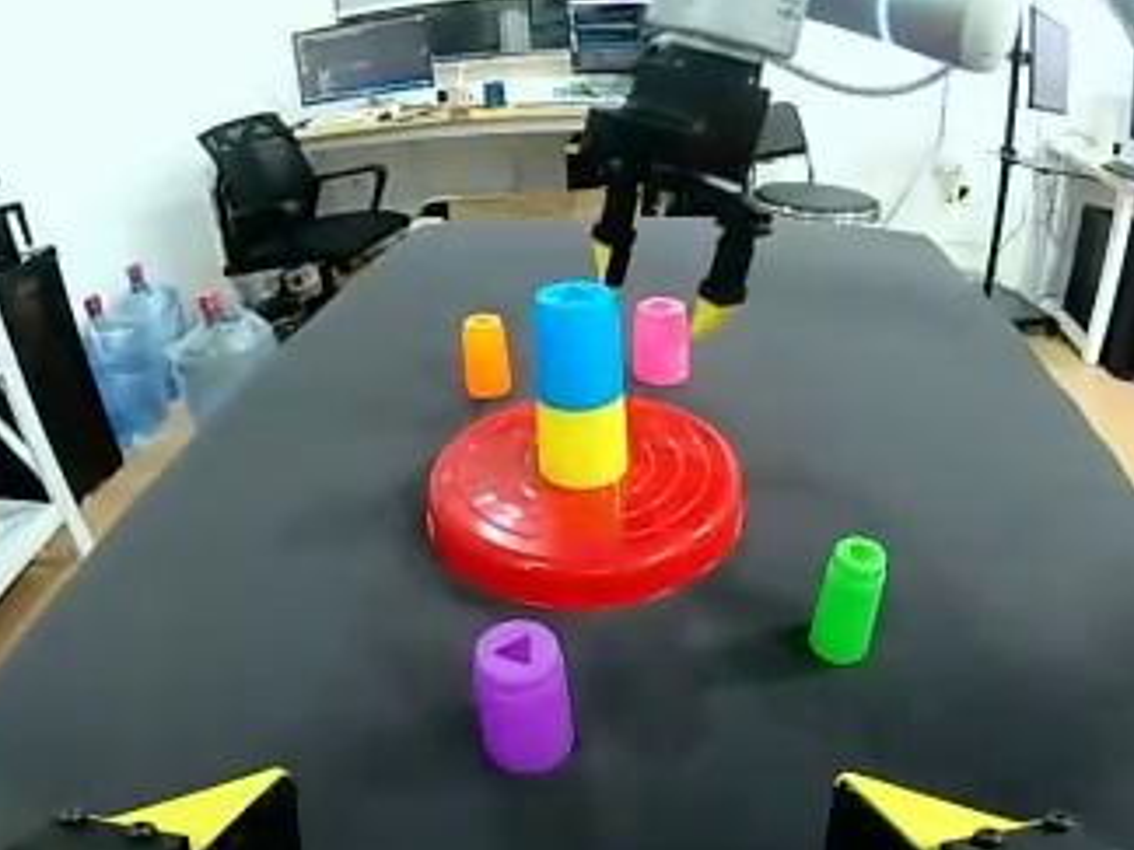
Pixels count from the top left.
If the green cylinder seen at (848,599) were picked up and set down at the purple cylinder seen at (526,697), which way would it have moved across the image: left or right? left
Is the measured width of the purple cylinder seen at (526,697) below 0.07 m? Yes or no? yes
